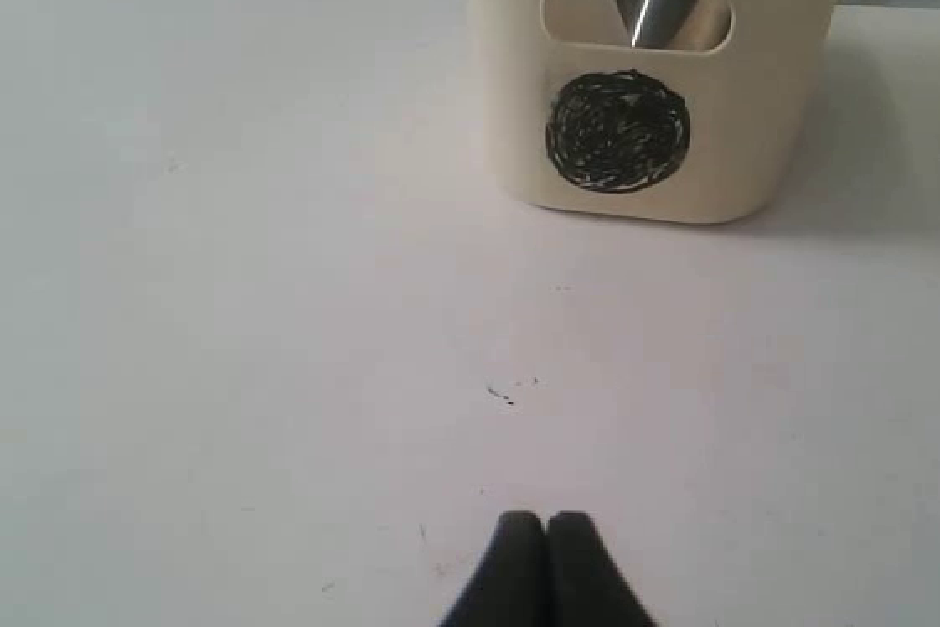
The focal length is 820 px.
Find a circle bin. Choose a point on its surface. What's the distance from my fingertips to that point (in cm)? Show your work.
Where the fingertips would meet: pixel (544, 571), depth: about 12.0 cm
Circle bin: pixel (639, 103), depth: about 36.8 cm
Ahead = object depth - fingertip depth = 36.8 - 12.0 = 24.8 cm
Right of the fingertips: about 4.5 cm
Down from the fingertips: about -14.2 cm
Straight-line distance = sqrt(ahead^2 + right^2 + down^2) = sqrt(24.8^2 + 4.5^2 + (-14.2)^2) = 28.9 cm
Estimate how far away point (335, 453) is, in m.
0.308
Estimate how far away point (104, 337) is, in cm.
35.6
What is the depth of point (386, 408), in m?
0.327
